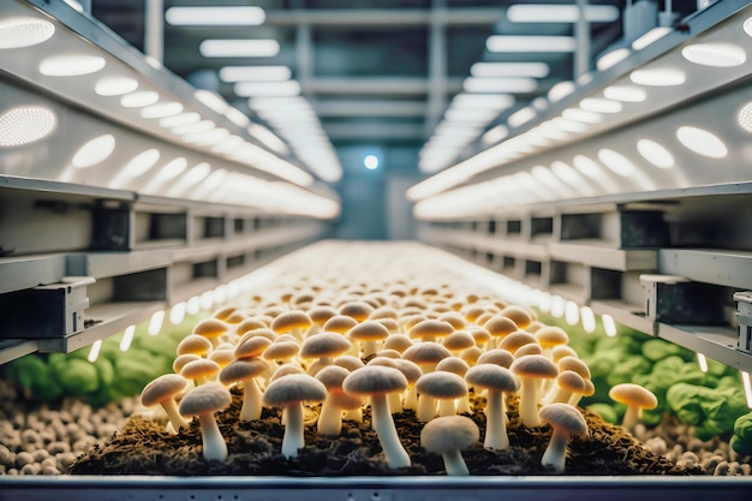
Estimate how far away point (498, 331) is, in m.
0.754
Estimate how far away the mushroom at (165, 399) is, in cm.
59.7
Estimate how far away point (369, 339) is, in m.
0.709
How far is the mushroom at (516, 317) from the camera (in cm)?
80.3
